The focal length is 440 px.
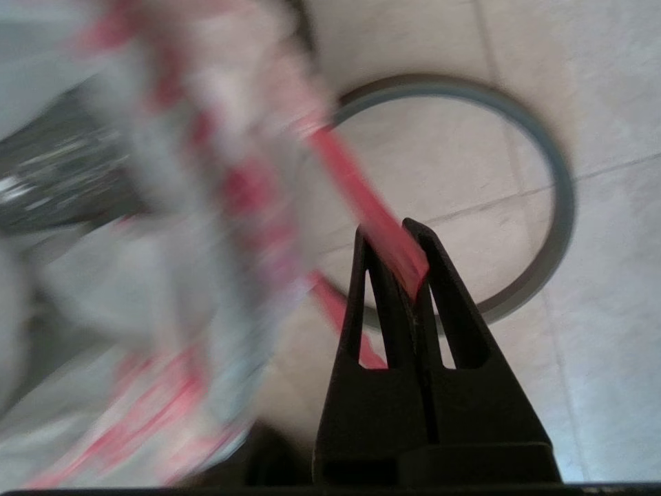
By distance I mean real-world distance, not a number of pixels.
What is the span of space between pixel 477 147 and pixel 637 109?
12.2 cm

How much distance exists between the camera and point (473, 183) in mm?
374

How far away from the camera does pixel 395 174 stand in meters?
0.383

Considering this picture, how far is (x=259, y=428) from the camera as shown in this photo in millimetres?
605

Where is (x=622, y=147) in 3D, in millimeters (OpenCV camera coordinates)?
(234, -81, 336)

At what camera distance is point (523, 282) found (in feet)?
1.386

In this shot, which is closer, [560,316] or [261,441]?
[560,316]

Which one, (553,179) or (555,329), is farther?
(555,329)

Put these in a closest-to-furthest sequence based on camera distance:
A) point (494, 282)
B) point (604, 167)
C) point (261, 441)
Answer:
point (604, 167) → point (494, 282) → point (261, 441)

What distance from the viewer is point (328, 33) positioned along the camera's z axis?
32.5cm

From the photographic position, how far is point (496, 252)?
409 millimetres

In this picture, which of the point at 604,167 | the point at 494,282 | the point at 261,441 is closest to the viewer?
the point at 604,167

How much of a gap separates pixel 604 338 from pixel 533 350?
0.074 meters

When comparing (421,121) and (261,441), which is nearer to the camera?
(421,121)

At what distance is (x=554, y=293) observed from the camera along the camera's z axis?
16.76 inches

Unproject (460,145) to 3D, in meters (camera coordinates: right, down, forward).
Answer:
(0.107, -0.084, 0.357)

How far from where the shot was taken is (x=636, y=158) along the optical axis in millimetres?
340

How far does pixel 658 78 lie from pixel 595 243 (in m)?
0.147

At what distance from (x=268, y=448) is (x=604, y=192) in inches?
19.45

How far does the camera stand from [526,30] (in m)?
0.302

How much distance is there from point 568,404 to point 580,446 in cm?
9.0

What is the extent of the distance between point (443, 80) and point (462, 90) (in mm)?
16

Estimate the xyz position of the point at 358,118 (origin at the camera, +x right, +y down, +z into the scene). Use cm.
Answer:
(2.3, -10.7, 36.3)
